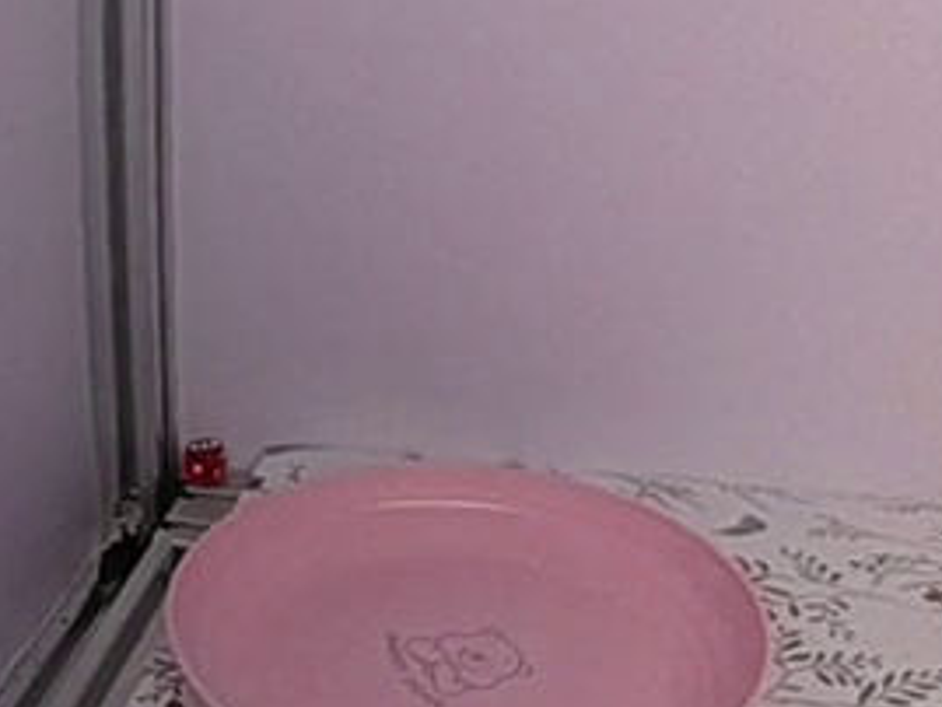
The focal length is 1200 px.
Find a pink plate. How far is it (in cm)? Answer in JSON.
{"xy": [442, 642], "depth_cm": 40.3}
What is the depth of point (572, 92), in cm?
47.4
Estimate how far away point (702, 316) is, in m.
0.500
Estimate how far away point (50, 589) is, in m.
0.498
